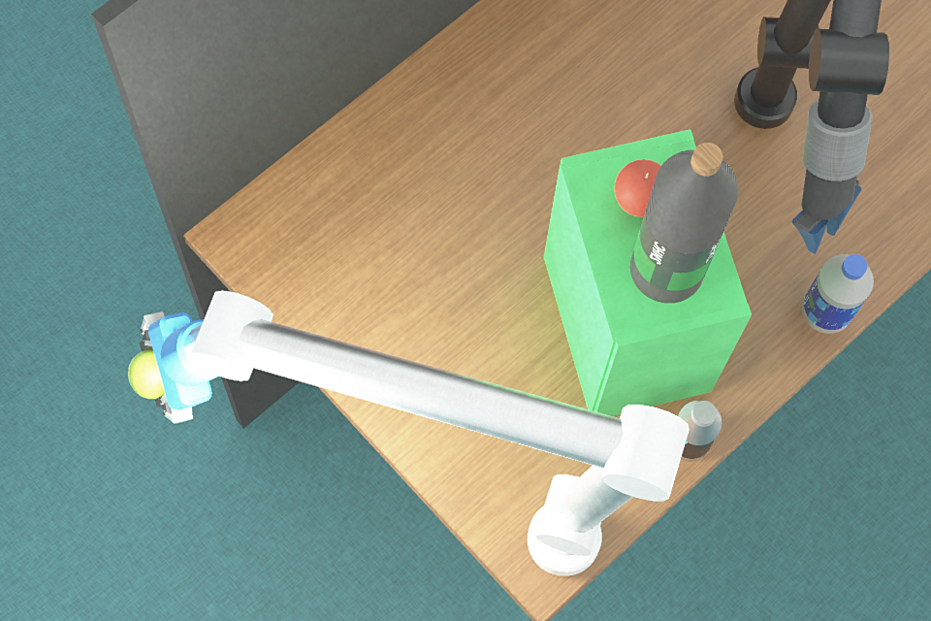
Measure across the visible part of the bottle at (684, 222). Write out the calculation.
Actual size ~ 8.5 cm
Edges: (647, 206), (720, 237)
Apparent size = sqrt((720 - 647)**2 + (237 - 206)**2) = 79 px
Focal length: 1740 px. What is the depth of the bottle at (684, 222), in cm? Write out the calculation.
Distance = focal length * actual size / apparent size = 1740 * 8.5 / 79 = 187.2 cm
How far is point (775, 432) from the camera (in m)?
3.265
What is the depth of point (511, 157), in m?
2.424
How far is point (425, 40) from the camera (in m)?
2.473
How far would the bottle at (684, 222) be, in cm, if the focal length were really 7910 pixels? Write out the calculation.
Distance = focal length * actual size / apparent size = 7910 * 8.5 / 79 = 851.1 cm
